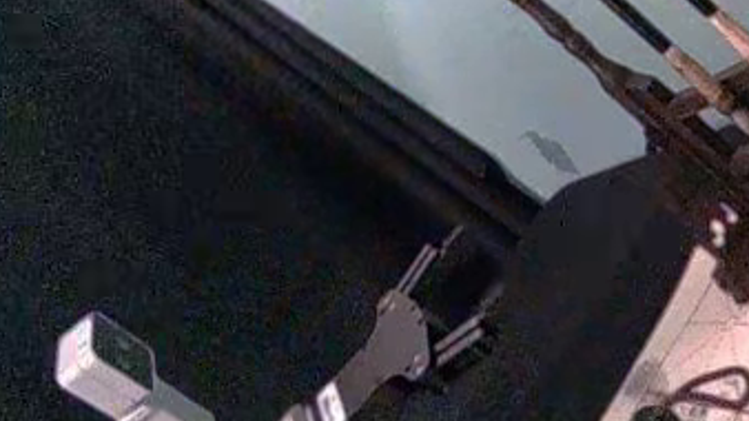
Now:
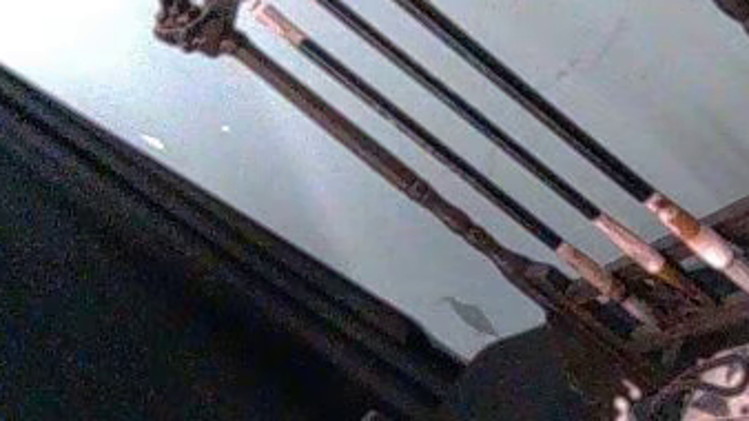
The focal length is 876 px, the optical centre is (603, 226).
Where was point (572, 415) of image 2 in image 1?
[657, 246]
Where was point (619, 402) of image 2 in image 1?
[715, 225]
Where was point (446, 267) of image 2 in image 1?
[529, 98]
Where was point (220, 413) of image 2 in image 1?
[304, 237]
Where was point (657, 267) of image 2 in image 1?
out of view
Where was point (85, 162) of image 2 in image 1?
out of view
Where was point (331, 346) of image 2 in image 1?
[410, 178]
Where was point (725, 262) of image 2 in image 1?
out of view
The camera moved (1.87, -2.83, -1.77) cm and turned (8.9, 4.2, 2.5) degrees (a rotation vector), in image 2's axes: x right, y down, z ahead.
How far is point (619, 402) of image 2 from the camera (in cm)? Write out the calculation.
Match in image 1: (715, 225)
Lens distortion: small
Without the rotation = (715, 225) rotated by (-8.9, -4.2, -2.5) degrees = (654, 358)
Disparity in y = 358 - 402 = -44 px
Pixels from centre = 358 - 226 = 132 px
Depth = (focal length * move down - pixels from centre * move ahead) / disparity = (876 * (-2.83) - 132 * (-1.77)) / (-44) = (-2479.08 - (-233.64)) / (-44) = -2245.44 / (-44) = 51.0 cm
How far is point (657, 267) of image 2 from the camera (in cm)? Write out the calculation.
Match in image 1: out of view, so can't triangulate
Depth by eye ~ 40.3 cm
